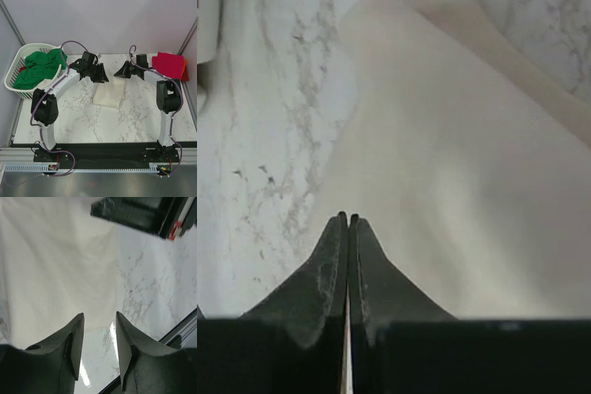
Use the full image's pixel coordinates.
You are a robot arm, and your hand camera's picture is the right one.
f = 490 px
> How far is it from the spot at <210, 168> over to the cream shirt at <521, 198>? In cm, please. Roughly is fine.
Best guess: 48 cm.
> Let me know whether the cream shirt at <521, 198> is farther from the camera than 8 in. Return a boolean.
false
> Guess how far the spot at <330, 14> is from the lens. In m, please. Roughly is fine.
Roughly 0.31 m.
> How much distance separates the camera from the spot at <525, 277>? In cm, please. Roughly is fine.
Somewhere near 15 cm.
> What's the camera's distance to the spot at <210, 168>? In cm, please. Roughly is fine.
Looks like 57 cm.
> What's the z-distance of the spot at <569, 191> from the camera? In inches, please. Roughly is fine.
It's about 6 in away.
